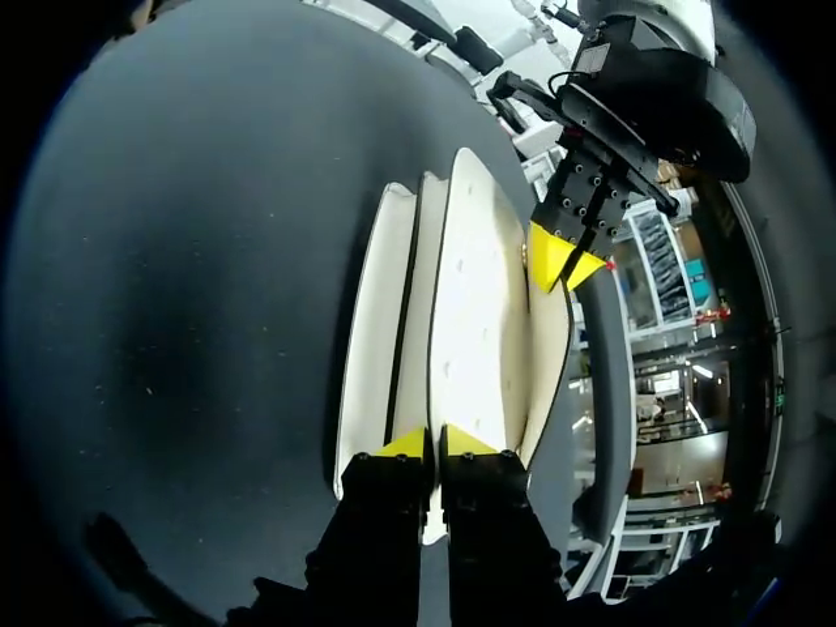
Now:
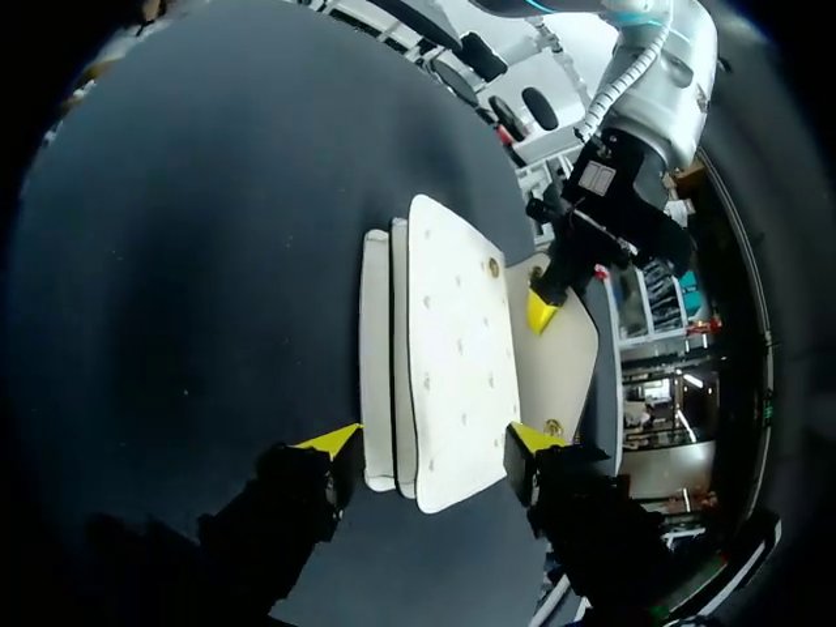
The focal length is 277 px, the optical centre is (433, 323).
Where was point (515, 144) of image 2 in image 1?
[516, 137]
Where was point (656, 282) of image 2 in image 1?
[663, 272]
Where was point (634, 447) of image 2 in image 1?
[646, 440]
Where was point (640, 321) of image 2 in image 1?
[649, 313]
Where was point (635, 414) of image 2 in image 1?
[646, 407]
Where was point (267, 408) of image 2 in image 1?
[243, 411]
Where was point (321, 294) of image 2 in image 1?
[308, 276]
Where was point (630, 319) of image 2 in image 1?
[638, 311]
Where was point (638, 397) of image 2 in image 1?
[648, 390]
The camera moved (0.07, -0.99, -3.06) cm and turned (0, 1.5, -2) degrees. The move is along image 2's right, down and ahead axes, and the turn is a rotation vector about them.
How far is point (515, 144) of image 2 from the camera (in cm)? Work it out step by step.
Same point in image 1: (516, 137)
Lens distortion: too large to triangulate
Depth ~ 283.4 cm
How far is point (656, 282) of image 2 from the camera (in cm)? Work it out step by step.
Same point in image 1: (663, 272)
Lens distortion: too large to triangulate
Depth ~ 191.4 cm
